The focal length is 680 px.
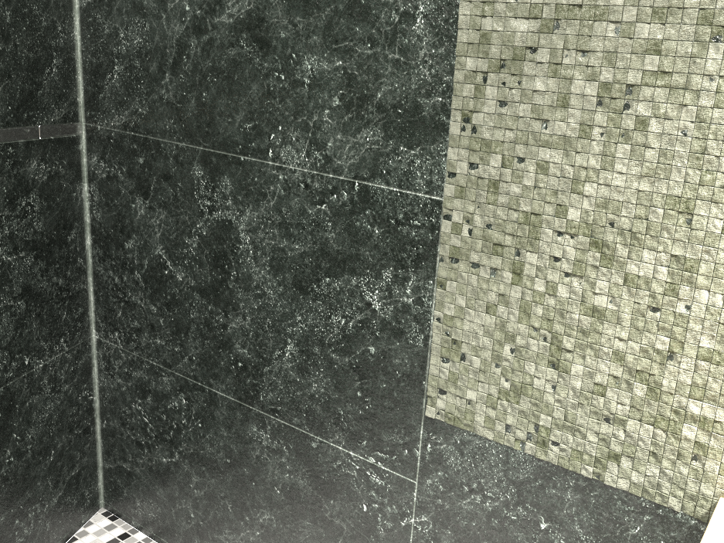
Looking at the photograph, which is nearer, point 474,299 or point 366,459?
point 474,299

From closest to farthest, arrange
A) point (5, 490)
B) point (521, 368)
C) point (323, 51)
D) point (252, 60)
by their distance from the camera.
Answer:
point (521, 368) → point (323, 51) → point (252, 60) → point (5, 490)

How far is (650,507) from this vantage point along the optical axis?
990mm

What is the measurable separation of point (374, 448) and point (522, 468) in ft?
1.08

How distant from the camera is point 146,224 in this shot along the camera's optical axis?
1677mm

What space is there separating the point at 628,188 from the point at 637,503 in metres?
0.49

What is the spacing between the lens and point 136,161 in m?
1.66

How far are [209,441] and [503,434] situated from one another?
821mm

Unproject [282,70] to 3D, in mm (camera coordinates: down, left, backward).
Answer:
(-378, 145, -1315)

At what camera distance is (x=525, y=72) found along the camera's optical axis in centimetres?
99

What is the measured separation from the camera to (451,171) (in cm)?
111

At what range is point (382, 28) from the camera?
3.78ft

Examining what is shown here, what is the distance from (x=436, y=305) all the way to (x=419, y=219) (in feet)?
0.50

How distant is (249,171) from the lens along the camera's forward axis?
4.66ft

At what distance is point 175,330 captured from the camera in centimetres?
168

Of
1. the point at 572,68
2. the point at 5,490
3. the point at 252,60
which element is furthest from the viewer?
the point at 5,490

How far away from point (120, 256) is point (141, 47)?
505 mm

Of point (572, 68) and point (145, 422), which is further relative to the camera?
point (145, 422)

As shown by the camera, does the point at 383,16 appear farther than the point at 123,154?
No

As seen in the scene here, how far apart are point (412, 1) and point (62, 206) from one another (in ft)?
3.41

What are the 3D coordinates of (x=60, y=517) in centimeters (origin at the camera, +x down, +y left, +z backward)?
(63, 76, -188)

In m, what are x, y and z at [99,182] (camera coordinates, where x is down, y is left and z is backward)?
(-0.21, 0.63, -1.77)

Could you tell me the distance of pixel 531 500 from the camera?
1128 millimetres
